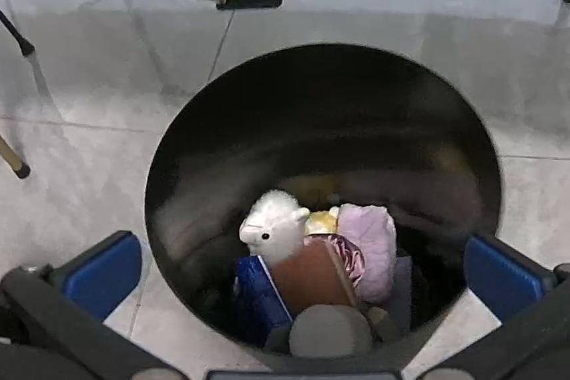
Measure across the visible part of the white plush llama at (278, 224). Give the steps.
True size ≈ 6.4 cm
Edge pixels: (251, 254), (298, 204)
Apparent size = √((298 − 251)² + (254 − 204)²) = 69 px
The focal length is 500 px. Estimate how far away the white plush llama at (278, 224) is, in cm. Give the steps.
Depth = focal length × true size / apparent size = 500 × 6.4 / 69 = 46.4 cm
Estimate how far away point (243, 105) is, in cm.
37.4
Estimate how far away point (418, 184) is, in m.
0.435
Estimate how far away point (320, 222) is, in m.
0.507
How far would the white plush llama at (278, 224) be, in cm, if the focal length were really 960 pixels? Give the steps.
Depth = focal length × true size / apparent size = 960 × 6.4 / 69 = 89.0 cm
